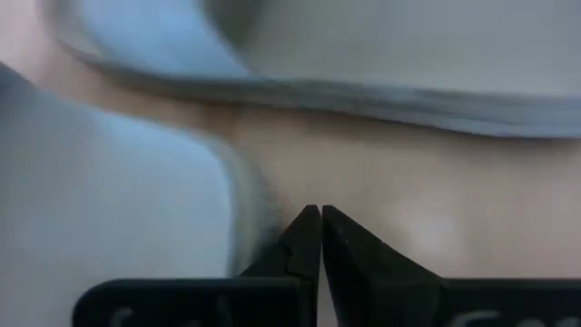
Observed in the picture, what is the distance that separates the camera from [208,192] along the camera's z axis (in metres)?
0.14

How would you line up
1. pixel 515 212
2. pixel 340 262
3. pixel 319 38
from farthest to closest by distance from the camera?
pixel 319 38, pixel 515 212, pixel 340 262

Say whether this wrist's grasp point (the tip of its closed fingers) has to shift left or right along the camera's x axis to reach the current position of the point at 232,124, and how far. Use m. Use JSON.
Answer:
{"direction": "left", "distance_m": 0.047}

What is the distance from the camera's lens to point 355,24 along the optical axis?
180 mm

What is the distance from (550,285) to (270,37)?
7.24 inches

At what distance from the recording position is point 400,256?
67 millimetres

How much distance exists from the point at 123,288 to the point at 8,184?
0.18 metres

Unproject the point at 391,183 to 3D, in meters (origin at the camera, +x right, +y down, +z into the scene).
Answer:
(0.050, 0.008, 0.149)

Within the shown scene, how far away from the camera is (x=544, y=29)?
154 millimetres

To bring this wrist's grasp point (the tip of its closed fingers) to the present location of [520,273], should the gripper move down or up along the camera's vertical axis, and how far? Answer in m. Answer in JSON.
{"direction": "down", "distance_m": 0.026}

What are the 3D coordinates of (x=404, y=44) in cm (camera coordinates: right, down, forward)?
(6.4, -7.0, 16.9)

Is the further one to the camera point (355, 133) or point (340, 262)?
point (355, 133)

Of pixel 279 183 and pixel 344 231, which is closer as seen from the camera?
pixel 344 231

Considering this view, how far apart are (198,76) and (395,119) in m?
0.11

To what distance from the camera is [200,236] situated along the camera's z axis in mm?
136

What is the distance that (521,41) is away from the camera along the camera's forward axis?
0.15m

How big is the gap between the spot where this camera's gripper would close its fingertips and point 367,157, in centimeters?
6.1

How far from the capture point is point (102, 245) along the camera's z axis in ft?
0.47

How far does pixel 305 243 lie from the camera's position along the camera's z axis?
2.87 inches

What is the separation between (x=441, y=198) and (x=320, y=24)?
0.13m

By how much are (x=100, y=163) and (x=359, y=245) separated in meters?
0.15

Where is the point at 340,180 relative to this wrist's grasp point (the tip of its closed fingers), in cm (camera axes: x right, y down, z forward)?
(1.5, -1.2, 4.6)

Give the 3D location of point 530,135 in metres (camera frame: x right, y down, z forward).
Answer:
(0.115, -0.015, 0.140)

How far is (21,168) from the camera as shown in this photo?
0.16m

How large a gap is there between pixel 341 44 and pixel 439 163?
9.0 cm

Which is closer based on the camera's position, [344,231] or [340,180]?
[344,231]

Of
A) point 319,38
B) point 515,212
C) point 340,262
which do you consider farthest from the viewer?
point 319,38
